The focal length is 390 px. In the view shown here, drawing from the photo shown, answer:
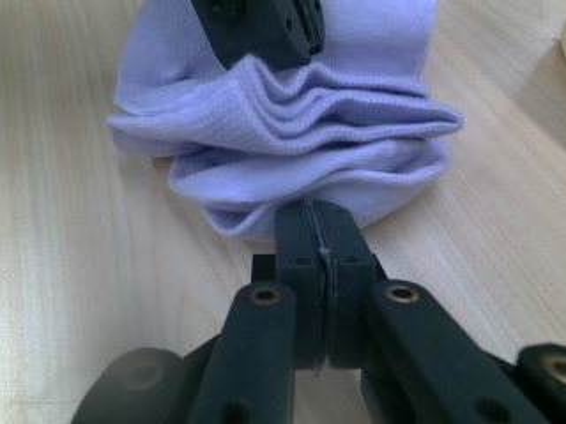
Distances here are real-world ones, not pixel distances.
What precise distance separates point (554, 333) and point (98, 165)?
0.490 ft

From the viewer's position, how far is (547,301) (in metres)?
0.10

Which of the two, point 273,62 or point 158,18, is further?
point 158,18

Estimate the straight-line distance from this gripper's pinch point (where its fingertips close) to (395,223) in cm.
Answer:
2.9

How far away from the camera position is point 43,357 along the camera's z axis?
0.345ft

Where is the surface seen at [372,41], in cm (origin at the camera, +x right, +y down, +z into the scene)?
(2.6, -5.0, 11.3)

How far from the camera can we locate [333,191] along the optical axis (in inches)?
3.55

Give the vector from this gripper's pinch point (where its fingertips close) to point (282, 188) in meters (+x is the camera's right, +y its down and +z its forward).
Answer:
(-0.007, -0.012, -0.027)

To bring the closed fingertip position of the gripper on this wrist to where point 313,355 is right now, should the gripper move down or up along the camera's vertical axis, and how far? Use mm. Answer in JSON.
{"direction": "down", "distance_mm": 20}

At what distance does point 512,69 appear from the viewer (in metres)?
0.14

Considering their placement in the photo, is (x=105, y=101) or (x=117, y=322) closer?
(x=117, y=322)

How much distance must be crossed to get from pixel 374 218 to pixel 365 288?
0.03 meters

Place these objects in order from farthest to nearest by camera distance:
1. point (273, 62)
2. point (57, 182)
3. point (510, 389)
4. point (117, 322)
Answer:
point (57, 182) → point (117, 322) → point (273, 62) → point (510, 389)

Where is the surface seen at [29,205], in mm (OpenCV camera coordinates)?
(-88, -2, 130)

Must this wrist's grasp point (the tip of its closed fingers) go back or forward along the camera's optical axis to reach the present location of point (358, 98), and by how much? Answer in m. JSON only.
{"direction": "back", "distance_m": 0.023}

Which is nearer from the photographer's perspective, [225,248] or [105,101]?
[225,248]

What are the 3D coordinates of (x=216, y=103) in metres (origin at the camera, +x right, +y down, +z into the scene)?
(-0.016, -0.026, 0.090)

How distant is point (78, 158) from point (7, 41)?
87 mm

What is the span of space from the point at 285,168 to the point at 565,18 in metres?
0.15

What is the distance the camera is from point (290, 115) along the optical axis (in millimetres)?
86

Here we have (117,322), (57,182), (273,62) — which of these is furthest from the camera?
(57,182)

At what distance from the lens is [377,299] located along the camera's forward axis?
63 mm

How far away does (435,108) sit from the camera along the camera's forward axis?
0.09 meters

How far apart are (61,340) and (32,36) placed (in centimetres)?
14.6

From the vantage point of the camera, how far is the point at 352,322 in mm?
69

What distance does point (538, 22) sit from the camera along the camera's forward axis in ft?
0.51

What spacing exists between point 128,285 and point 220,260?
2.8 centimetres
